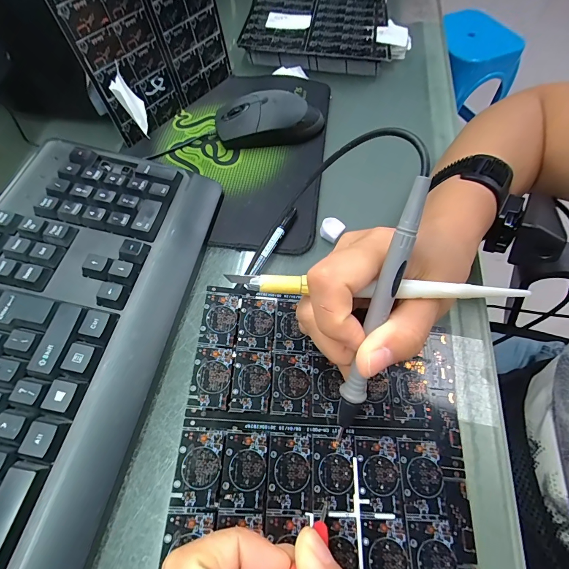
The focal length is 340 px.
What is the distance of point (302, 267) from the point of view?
29.4 cm

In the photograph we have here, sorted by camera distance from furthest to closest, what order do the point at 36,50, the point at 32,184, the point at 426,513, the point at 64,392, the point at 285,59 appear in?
the point at 285,59
the point at 36,50
the point at 32,184
the point at 64,392
the point at 426,513

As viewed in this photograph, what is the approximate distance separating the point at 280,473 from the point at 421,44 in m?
0.553

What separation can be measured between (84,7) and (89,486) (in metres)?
0.351

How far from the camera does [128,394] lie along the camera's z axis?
0.224m

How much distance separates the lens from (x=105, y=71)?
30.3 cm

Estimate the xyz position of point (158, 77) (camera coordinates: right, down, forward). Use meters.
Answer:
(-0.129, -0.212, 0.346)

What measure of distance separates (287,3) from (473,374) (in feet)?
1.718

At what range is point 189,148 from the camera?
1.170ft

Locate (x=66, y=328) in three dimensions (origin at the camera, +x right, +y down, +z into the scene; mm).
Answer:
(-146, 29, 226)

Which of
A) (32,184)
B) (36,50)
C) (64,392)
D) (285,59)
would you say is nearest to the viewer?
(64,392)

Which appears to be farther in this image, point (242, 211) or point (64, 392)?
point (242, 211)

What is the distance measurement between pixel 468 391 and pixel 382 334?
0.477 feet

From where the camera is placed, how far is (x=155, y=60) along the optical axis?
0.336m

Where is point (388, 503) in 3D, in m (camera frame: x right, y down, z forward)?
(0.055, 0.116, 0.178)

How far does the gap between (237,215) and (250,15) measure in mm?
326

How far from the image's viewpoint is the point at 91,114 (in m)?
0.352

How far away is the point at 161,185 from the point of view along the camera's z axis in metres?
0.289

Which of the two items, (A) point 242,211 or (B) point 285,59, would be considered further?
(B) point 285,59

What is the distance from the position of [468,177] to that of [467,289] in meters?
0.121

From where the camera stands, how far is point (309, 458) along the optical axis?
18.6 cm

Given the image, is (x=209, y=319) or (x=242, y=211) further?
(x=242, y=211)

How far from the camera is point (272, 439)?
18.8cm
